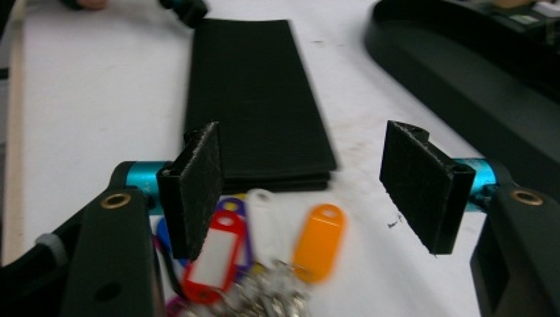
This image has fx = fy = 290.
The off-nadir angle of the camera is 40°.
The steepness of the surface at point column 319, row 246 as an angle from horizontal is 2°.
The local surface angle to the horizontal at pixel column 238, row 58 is 2°.
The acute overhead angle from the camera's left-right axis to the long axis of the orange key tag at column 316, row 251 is 69°.
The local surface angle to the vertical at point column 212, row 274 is 83°.
